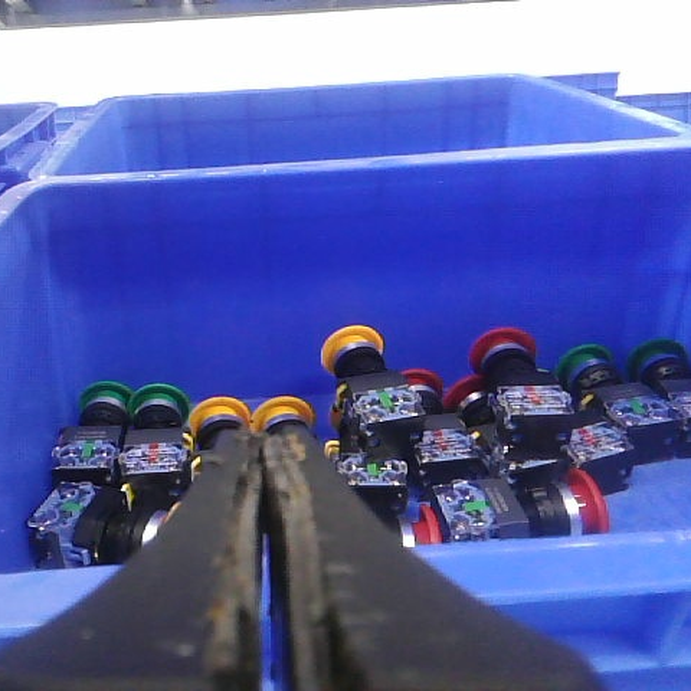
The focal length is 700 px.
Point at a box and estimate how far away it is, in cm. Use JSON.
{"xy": [462, 114], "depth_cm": 72.4}
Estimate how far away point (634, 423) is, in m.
0.39
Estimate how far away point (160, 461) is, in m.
0.38
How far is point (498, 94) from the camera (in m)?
0.72
